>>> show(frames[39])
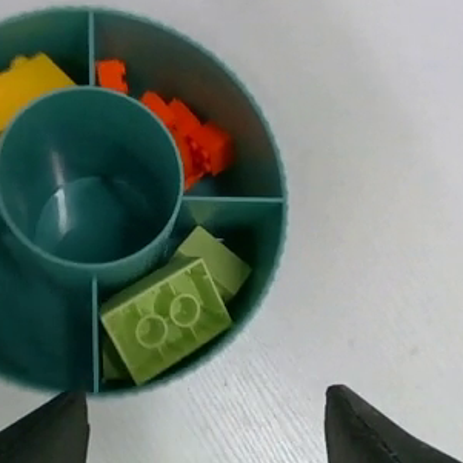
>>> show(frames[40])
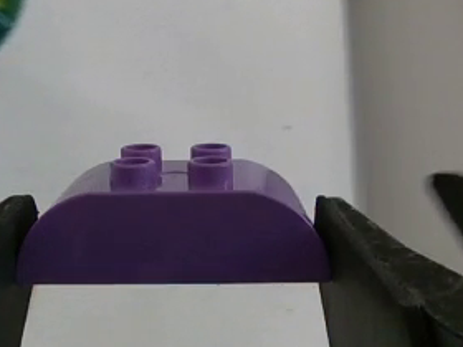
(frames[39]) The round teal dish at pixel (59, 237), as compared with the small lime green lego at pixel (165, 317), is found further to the left in the image.
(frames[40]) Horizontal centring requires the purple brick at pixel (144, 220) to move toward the right.
